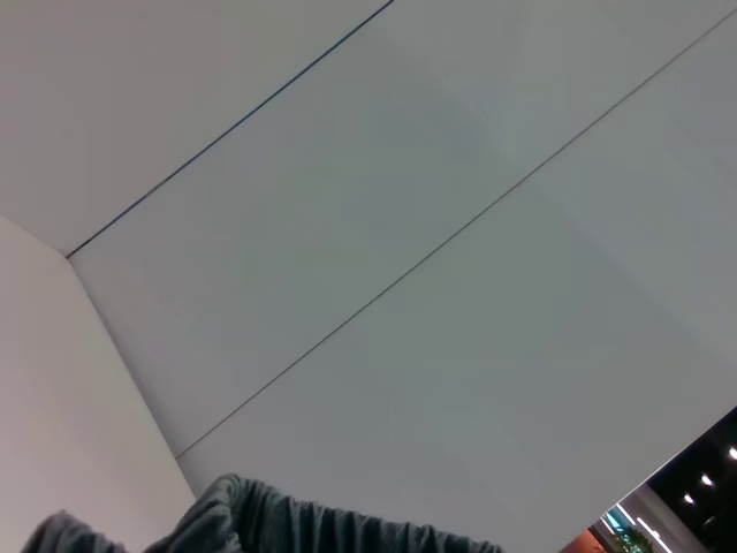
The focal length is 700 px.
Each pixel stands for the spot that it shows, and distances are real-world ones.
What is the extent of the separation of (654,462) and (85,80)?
813mm

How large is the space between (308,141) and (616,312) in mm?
477

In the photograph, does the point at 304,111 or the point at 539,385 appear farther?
the point at 304,111

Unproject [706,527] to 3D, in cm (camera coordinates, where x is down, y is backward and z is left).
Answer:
(150.2, -429.2, -209.5)

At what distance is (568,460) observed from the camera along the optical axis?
0.787 m

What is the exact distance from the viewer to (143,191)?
1.057 m

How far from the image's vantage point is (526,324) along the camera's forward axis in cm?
85.1

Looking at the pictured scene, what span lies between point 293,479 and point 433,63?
0.591m

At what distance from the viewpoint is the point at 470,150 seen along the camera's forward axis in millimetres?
940

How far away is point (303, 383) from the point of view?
2.949ft

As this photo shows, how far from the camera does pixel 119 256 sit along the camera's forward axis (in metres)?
1.034

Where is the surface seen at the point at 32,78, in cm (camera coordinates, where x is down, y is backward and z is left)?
(-24.5, -86.2, 39.9)

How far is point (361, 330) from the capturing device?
2.965 feet

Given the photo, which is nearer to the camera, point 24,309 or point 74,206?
point 24,309

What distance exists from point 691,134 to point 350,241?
17.53 inches

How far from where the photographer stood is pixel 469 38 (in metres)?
0.983

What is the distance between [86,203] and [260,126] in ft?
0.902

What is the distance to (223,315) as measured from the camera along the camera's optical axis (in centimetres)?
95.8

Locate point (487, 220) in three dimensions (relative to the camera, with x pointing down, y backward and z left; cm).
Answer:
(-7.7, -90.7, -16.4)

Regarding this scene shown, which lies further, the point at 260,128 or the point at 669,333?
the point at 260,128

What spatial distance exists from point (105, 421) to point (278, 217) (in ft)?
1.151
